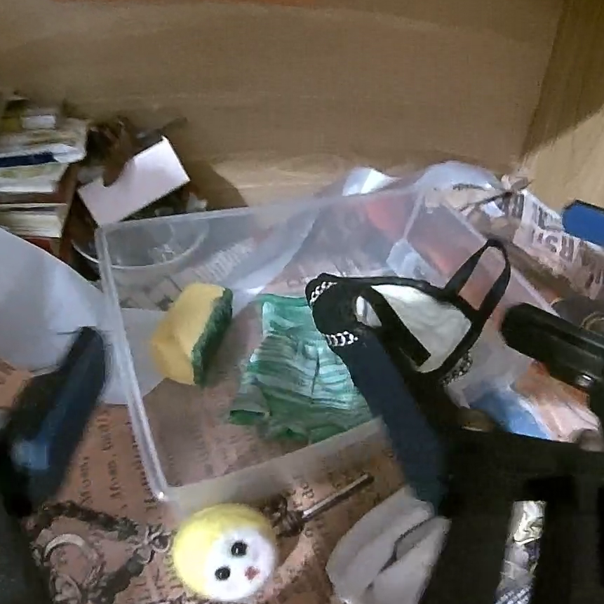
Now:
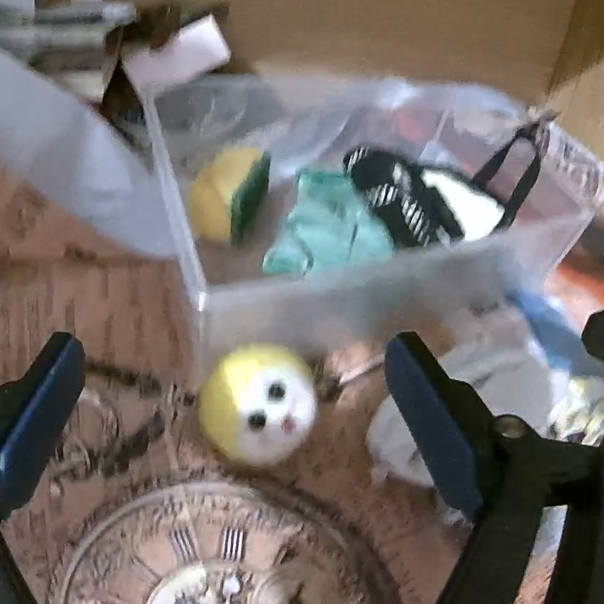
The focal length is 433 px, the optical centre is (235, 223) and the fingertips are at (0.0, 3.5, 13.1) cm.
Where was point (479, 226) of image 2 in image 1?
[445, 345]
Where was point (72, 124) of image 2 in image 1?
[30, 271]
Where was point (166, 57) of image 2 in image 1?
[122, 187]
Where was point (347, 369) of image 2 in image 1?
[311, 503]
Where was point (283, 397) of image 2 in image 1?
[245, 553]
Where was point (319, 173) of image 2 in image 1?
[283, 299]
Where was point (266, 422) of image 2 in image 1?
[230, 574]
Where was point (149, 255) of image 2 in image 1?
[117, 403]
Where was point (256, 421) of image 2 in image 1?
[221, 574]
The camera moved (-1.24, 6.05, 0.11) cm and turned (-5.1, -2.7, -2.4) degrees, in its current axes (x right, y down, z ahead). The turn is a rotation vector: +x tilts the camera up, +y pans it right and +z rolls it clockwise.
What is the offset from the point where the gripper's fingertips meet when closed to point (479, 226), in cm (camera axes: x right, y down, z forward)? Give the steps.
Match in image 1: (445, 345)
Lens distortion: too large to triangulate
Estimated depth ≈ 25.9 cm
Right of the camera ≈ 16.5 cm
Down from the camera ≈ 0.2 cm
From the fingertips = (right, down, depth) - fingertips = (16.5, 0.2, 25.9) - (0.0, 3.5, 13.1) = (16.5, -3.3, 12.8) cm
Between the fingers? no
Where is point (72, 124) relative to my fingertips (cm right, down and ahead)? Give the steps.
Match in image 1: (30, 271)
Lens distortion: too large to triangulate
Estimated depth ≈ 24.0 cm
Right of the camera ≈ -9.7 cm
Down from the camera ≈ -5.9 cm
From the fingertips = (right, down, depth) - fingertips = (-9.7, -5.9, 24.0) - (0.0, 3.5, 13.1) = (-9.7, -9.4, 10.9) cm
Between the fingers? no
